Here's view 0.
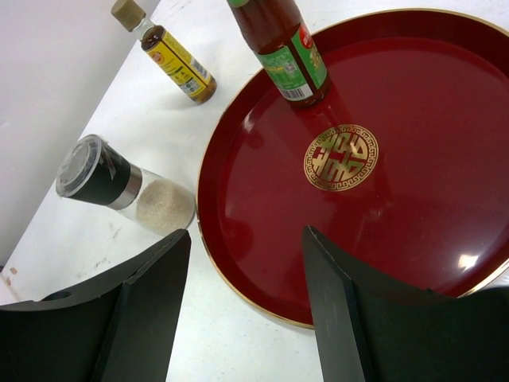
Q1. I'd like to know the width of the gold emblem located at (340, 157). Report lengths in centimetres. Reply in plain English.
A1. To grasp the gold emblem located at (340, 157), the gripper must open about 6.9 cm.

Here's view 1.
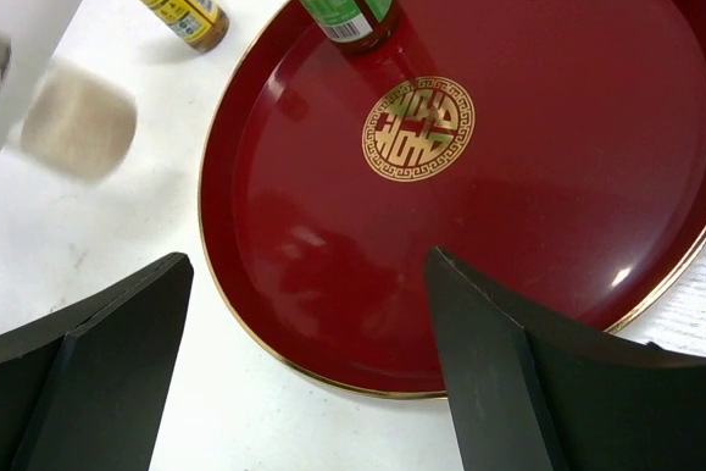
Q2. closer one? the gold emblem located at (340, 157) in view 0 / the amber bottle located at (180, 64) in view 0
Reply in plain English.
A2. For the gold emblem located at (340, 157) in view 0 versus the amber bottle located at (180, 64) in view 0, closer to the camera is the gold emblem.

